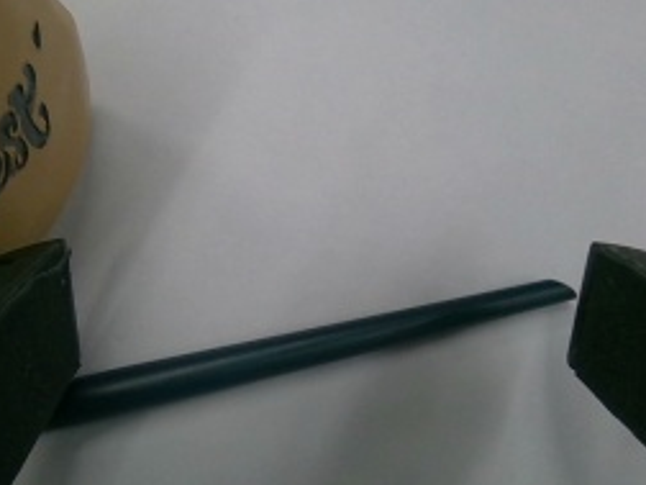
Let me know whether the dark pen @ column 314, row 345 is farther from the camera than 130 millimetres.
no
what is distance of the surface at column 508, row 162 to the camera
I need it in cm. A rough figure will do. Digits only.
13
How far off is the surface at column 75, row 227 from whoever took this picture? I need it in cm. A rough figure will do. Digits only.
11
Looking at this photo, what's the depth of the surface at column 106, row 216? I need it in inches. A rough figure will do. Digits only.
4
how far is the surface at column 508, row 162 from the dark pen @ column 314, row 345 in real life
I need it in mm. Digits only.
64
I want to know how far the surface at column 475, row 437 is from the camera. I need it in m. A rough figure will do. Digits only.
0.11
